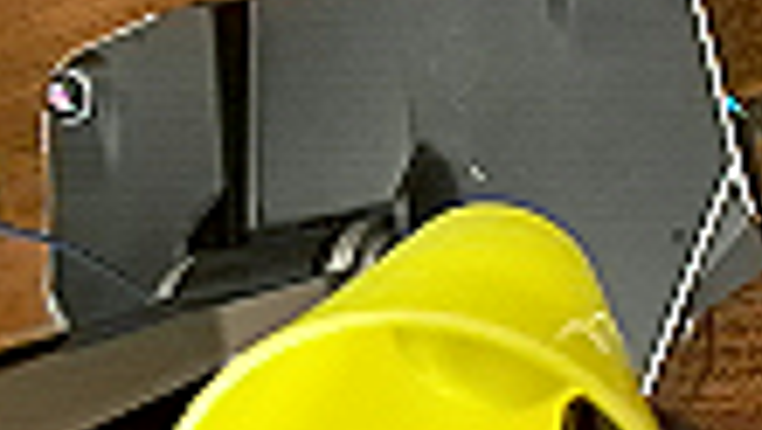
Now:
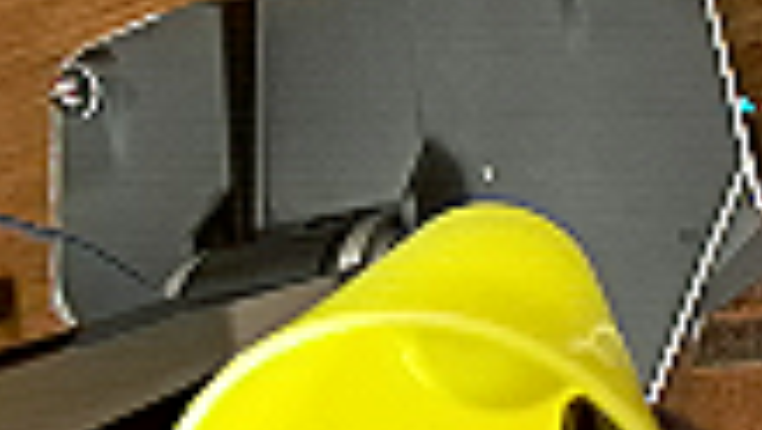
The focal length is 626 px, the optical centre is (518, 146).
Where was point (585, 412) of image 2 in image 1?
on the gripper
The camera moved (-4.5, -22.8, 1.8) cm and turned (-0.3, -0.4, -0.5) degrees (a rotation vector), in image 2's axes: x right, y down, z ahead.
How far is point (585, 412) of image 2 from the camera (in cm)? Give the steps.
In image 1: it moves with the camera, so can't triangulate
Estimated depth ≈ 10.6 cm
